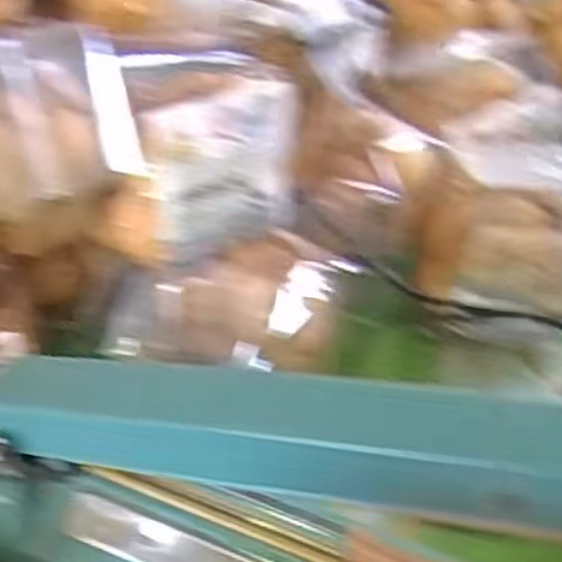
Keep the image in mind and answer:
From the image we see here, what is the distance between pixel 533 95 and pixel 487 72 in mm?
30

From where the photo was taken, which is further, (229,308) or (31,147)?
(229,308)

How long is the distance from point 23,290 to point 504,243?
0.24m

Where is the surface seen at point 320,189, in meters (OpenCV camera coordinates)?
(0.019, -0.046, 0.499)

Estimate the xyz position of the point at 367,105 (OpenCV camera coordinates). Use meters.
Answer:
(0.045, -0.093, 0.529)

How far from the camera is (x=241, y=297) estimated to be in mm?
438

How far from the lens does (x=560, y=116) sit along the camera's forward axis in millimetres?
555

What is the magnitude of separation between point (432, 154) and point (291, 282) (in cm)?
12.4

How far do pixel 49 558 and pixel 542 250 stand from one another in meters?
0.28

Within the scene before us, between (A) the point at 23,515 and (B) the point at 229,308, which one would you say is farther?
(B) the point at 229,308

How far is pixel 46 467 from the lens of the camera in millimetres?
343

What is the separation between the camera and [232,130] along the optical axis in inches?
16.11

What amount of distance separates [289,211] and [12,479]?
189 mm

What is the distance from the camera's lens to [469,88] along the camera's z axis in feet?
1.86

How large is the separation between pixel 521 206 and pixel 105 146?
8.89 inches

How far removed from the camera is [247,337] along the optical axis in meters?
0.43

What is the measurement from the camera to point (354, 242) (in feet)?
1.63

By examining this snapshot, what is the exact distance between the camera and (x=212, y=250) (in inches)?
16.84

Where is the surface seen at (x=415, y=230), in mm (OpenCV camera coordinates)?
(69, -25, 512)

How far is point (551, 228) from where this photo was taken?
1.602 ft
